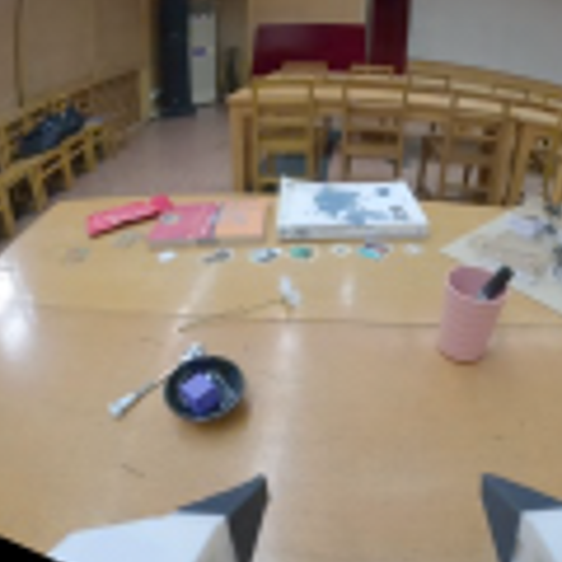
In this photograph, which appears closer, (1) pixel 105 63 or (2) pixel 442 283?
(2) pixel 442 283

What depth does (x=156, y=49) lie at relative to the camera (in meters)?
5.336

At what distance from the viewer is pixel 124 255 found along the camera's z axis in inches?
29.06

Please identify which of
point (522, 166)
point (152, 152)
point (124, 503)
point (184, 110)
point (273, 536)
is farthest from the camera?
point (184, 110)

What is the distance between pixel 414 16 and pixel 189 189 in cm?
465.3

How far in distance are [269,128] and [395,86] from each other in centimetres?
85.1

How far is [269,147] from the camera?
2346 millimetres

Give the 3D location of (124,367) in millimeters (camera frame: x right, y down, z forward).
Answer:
(-210, 110, 502)

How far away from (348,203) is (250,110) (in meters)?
1.708

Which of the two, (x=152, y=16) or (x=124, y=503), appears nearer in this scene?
(x=124, y=503)

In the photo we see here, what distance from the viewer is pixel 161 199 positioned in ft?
3.000

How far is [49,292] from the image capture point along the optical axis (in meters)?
0.652

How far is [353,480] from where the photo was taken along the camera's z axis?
356 millimetres

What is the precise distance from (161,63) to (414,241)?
20.268 feet

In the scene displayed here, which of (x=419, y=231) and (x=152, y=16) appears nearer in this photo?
(x=419, y=231)

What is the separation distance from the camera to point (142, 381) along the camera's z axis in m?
0.481

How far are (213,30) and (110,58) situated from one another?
1.963 m

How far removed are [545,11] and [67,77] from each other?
22.420ft

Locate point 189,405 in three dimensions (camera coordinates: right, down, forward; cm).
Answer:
(-10.2, 13.1, 41.9)

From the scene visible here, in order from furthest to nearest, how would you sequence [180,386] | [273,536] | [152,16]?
1. [152,16]
2. [180,386]
3. [273,536]

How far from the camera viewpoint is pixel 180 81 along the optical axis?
222.07 inches

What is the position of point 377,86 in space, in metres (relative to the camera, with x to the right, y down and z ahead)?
(0.560, -1.245, 2.349)

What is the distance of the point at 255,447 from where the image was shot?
1.307 ft
